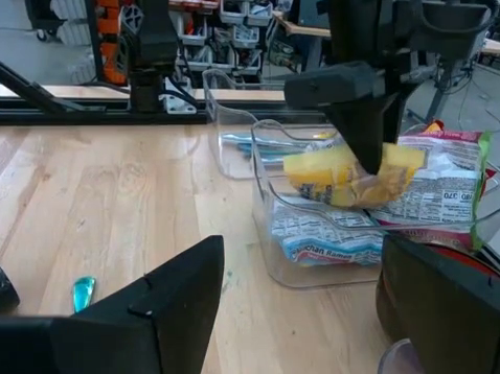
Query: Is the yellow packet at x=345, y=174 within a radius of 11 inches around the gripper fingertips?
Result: Yep.
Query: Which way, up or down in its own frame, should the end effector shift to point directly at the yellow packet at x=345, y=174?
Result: Down.
